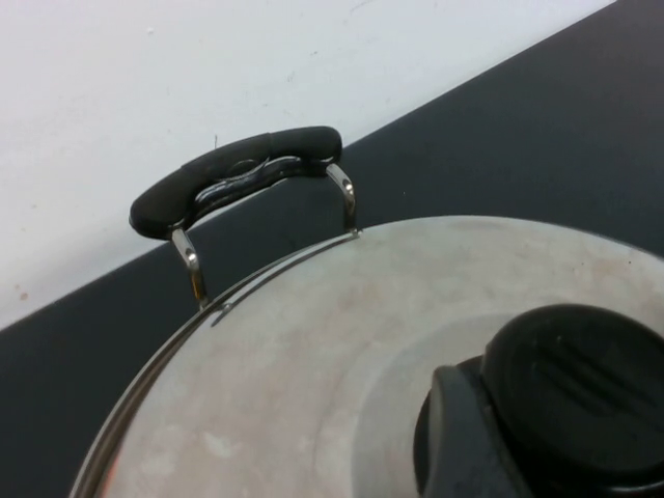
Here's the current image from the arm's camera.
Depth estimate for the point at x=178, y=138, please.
0.368 m
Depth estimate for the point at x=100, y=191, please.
0.363 m
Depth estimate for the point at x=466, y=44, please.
0.472 m
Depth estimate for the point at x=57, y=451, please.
0.320 m
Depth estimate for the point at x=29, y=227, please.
0.352 m
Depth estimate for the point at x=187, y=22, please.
0.324 m
